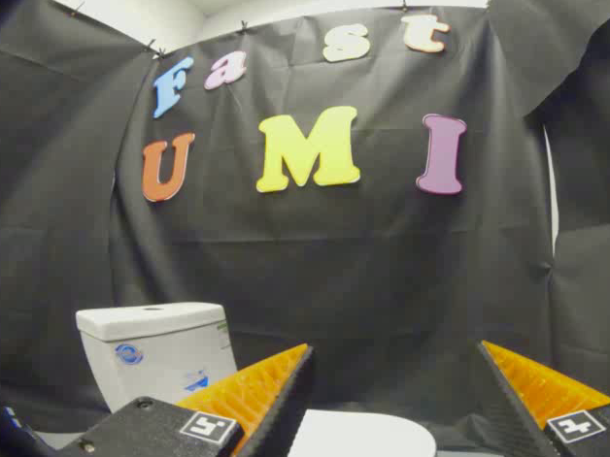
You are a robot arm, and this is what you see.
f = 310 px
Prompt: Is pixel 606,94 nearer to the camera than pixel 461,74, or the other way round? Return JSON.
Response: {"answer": "pixel 606,94"}

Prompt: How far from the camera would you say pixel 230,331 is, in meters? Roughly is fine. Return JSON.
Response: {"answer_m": 1.22}

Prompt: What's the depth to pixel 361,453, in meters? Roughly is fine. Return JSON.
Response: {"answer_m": 0.47}

